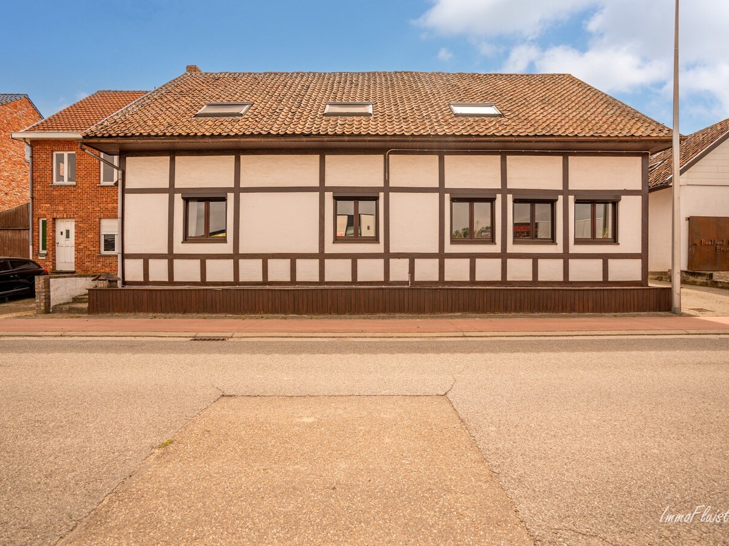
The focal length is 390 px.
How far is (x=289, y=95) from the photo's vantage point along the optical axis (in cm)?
1324

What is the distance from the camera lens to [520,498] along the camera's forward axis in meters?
2.39

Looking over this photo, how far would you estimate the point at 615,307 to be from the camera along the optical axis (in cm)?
991

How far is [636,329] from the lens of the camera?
315 inches

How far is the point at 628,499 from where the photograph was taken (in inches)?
93.6

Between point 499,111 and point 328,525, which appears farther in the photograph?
point 499,111

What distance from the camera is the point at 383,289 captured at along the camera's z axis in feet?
32.7

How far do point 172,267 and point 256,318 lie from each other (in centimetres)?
326

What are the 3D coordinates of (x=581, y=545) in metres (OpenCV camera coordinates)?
(1.12, 1.41, 1.98)

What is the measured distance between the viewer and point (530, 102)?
12.6m

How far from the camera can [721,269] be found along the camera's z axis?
15.2 m

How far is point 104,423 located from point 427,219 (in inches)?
343

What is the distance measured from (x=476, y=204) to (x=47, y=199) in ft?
61.3

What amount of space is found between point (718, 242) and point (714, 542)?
1825 centimetres

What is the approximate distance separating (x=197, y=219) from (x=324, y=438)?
960cm

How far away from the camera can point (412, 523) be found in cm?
218

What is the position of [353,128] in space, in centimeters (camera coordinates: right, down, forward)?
(-28, -384, 1035)

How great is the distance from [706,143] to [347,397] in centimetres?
1996

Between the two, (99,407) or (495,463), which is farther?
(99,407)

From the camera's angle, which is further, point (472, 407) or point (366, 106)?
point (366, 106)

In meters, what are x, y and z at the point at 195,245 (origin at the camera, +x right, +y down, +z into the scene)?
(-4.71, -0.77, 11.00)

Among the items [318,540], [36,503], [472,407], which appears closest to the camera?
[318,540]

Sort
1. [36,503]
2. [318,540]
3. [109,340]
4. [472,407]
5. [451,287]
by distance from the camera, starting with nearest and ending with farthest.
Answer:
[318,540] < [36,503] < [472,407] < [109,340] < [451,287]
